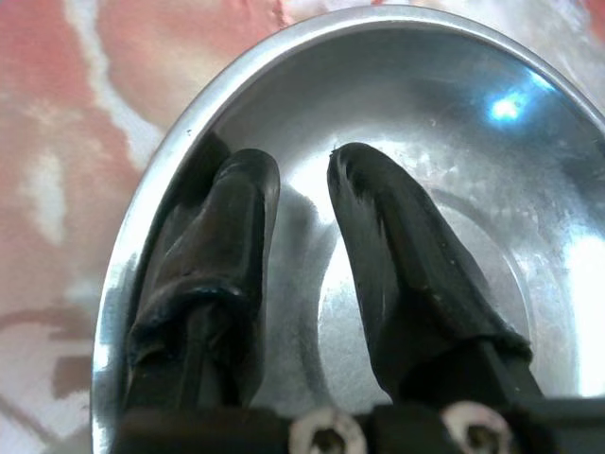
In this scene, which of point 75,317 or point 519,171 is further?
point 519,171

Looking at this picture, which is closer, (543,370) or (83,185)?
(83,185)

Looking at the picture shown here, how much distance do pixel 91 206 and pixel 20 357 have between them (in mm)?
36

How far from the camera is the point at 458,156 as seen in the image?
14.5cm

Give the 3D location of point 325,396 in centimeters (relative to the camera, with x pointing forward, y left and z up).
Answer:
(11.0, -0.8, -5.0)

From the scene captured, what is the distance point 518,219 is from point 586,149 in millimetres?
35

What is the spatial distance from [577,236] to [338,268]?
10.0 centimetres

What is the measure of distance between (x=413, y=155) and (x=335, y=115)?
0.117ft

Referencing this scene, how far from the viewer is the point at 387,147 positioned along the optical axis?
0.133 metres

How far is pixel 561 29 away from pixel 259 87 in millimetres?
150

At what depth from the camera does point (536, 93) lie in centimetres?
14.6

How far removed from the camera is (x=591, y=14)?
0.600 ft

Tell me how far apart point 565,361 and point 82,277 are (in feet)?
0.537

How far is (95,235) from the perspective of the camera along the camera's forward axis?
3.68 inches

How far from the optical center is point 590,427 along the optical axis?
0.054 m

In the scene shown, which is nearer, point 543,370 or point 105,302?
point 105,302

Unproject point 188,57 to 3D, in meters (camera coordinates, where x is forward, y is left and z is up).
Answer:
(0.113, 0.032, 0.049)

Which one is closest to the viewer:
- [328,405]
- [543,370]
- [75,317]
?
[75,317]

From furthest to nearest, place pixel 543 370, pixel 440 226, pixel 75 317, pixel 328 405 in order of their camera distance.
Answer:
pixel 543 370, pixel 328 405, pixel 75 317, pixel 440 226

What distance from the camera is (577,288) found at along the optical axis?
0.480 feet

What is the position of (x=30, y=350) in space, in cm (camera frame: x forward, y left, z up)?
(8.5, 5.8, -2.8)

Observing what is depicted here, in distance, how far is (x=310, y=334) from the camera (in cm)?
11.2

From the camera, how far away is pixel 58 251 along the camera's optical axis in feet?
0.298
